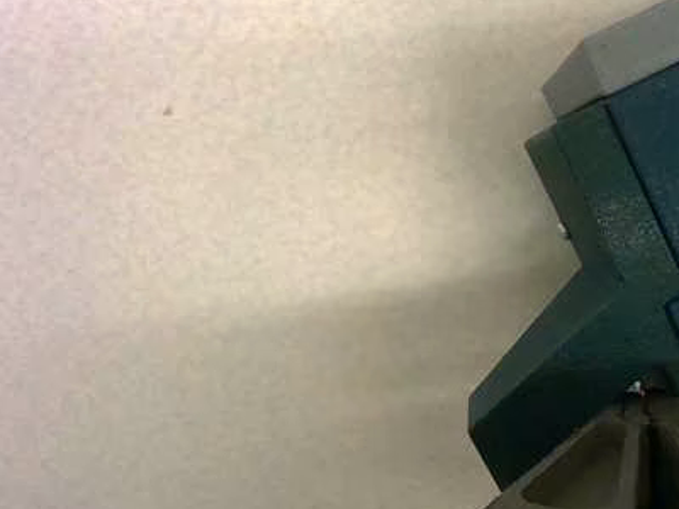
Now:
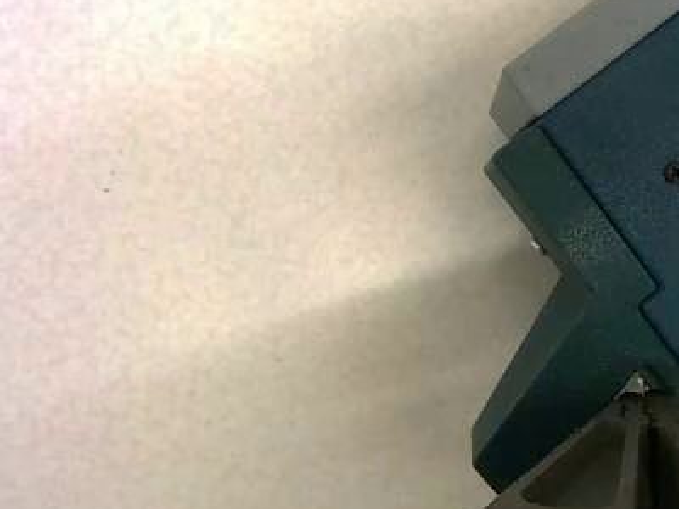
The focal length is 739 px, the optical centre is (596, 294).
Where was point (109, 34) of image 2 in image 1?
out of view
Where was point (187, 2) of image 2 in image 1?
out of view
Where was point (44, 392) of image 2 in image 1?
[347, 121]
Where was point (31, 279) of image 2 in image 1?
[367, 1]
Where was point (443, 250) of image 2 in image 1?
out of view
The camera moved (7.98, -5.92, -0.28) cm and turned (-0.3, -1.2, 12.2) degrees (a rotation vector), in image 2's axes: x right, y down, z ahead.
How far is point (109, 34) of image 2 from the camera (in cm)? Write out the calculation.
Same point in image 1: out of view, so can't triangulate
Estimated depth: about 18.8 cm
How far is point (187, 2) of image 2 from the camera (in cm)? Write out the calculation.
Same point in image 1: out of view, so can't triangulate
Estimated depth: about 19.0 cm
